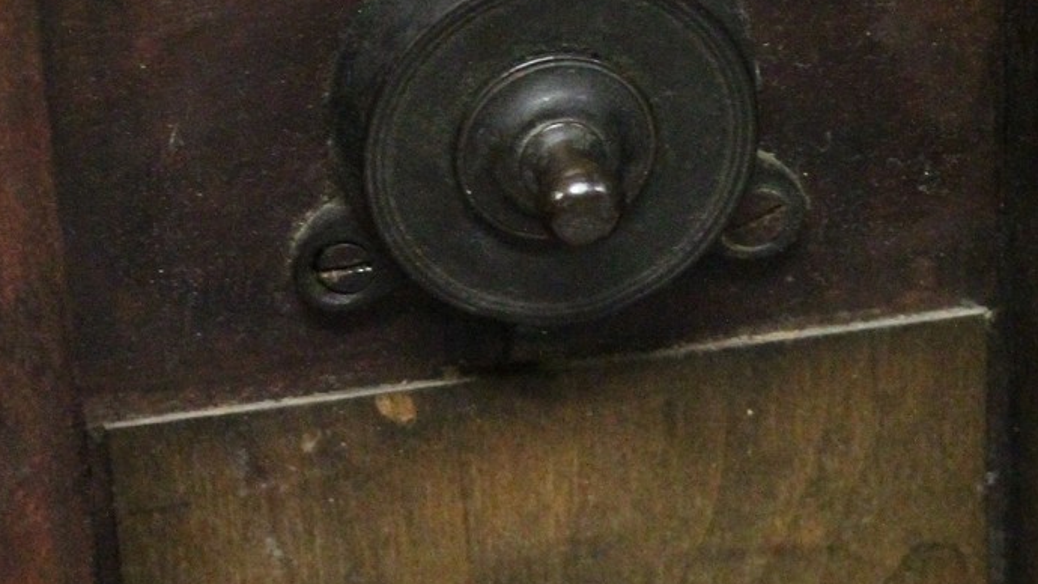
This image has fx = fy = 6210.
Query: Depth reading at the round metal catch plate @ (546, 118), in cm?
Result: 86.0
